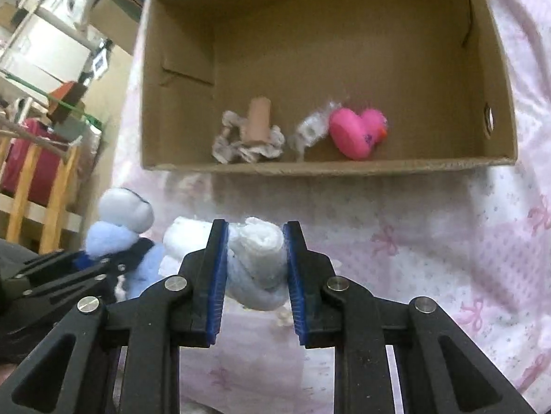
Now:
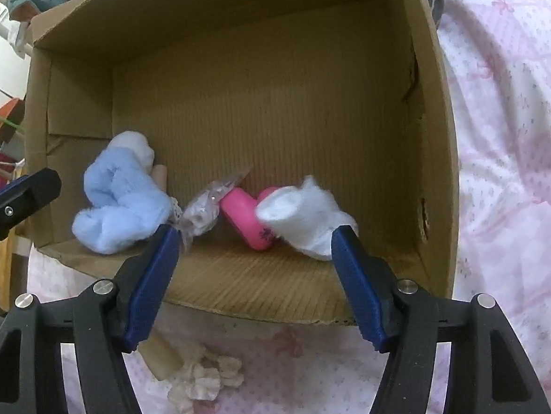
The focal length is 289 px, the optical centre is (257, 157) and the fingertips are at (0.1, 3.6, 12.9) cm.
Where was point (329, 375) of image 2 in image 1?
[420, 270]
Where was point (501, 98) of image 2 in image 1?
[535, 53]
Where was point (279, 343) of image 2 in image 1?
[376, 244]
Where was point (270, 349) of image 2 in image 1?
[368, 250]
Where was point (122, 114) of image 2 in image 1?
[223, 62]
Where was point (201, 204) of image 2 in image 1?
[312, 121]
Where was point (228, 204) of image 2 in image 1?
[338, 118]
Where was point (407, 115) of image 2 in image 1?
[465, 57]
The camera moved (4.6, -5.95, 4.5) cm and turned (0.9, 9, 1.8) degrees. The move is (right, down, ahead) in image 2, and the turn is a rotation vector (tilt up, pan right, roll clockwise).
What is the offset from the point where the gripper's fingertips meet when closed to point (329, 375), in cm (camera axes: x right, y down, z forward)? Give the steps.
Same point in image 1: (420, 270)
Lens distortion: too large to triangulate
Estimated depth ≈ 14.2 cm
Right of the camera ≈ 4.7 cm
Down from the camera ≈ 14.0 cm
Offset = (right, down, depth) - fingertips = (4.7, 14.0, 14.2) - (0.1, 3.6, 12.9) = (4.6, 10.4, 1.3) cm
Between the fingers? no
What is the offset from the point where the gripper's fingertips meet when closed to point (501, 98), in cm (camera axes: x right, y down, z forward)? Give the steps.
Same point in image 1: (535, 53)
Lens distortion: too large to triangulate
Estimated depth ≈ 16.2 cm
Right of the camera ≈ 19.2 cm
Down from the camera ≈ -4.6 cm
Offset = (right, down, depth) - fingertips = (19.2, -4.6, 16.2) - (0.1, 3.6, 12.9) = (19.1, -8.2, 3.3) cm
Between the fingers? no
